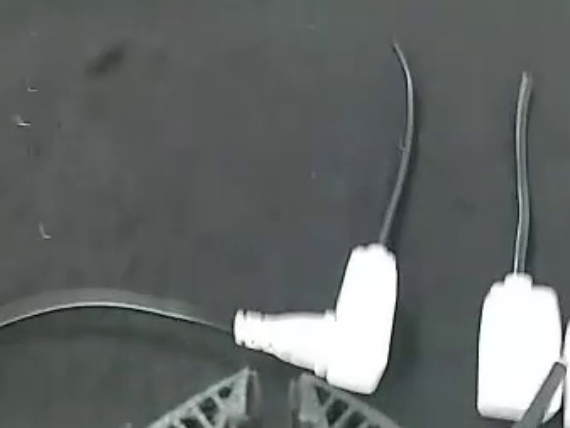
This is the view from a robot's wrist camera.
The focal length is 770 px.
> Tell me the distance from the viewpoint to the white two-prong plug at pixel 268,332. In mm, please. Reply in plain English.
Its depth is about 293 millimeters.
> ok so the white outlet socket at pixel 367,307 and pixel 279,97, which one is further away from the camera in this shot
Reply in plain English.
pixel 279,97
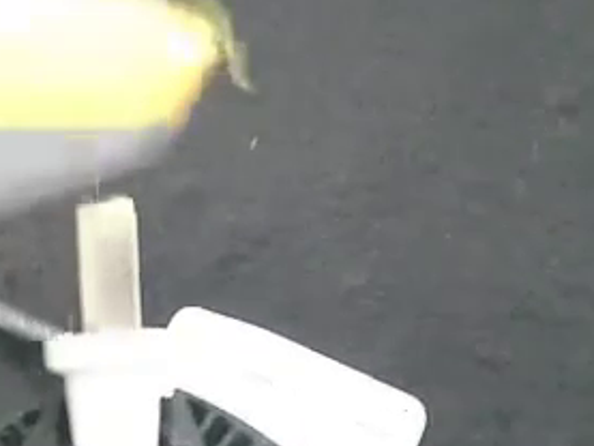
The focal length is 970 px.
> Tell me the distance from the viewpoint to the white plug at pixel 99,372. In mm, please. Reply in plain English.
Its depth is about 121 millimeters.
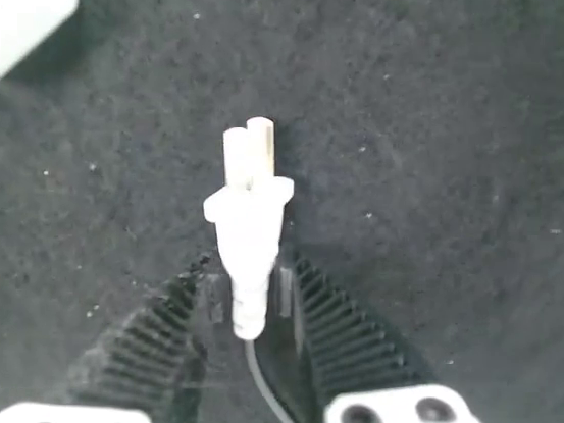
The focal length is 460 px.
> Tell me the distance from the viewpoint to the two-prong plug at pixel 248,218. In mm, please. Reply in plain English.
Its depth is about 104 millimeters.
